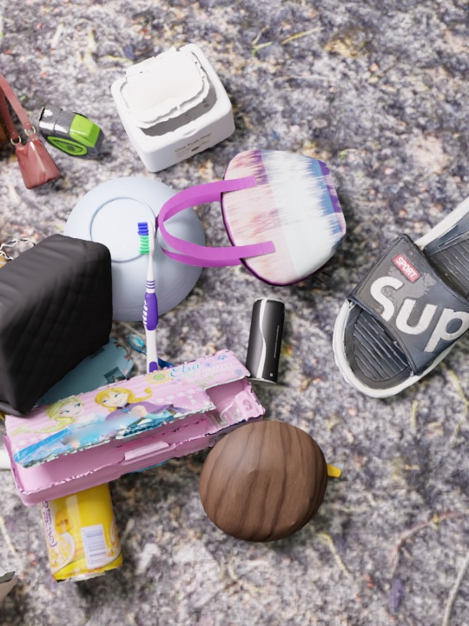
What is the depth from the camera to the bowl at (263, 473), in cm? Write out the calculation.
Edges: (199, 480), (328, 480)
Actual size across the line of sight ~ 11.4 cm
Apparent size = 328 - 199 = 129 px
Focal length ~ 800 px
Distance from the camera = focal length * actual size / apparent size = 800 * 11.4 / 129 = 70.7 cm
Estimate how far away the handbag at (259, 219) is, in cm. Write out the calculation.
Edges: (155, 219), (345, 219)
Actual size across the line of sight ~ 17.8 cm
Apparent size = 345 - 155 = 190 px
Distance from the camera = focal length * actual size / apparent size = 800 * 17.8 / 190 = 74.9 cm
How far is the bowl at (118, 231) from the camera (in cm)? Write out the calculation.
Edges: (104, 181), (177, 306)
Actual size across the line of sight ~ 14.3 cm
Apparent size = sqrt((177 - 104)**2 + (306 - 181)**2) = 145 px
Distance from the camera = focal length * actual size / apparent size = 800 * 14.3 / 145 = 78.9 cm
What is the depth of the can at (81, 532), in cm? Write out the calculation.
Edges: (73, 494), (89, 578)
Actual size across the line of sight ~ 8.0 cm
Apparent size = sqrt((89 - 73)**2 + (578 - 494)**2) = 86 px
Distance from the camera = focal length * actual size / apparent size = 800 * 8.0 / 86 = 74.4 cm
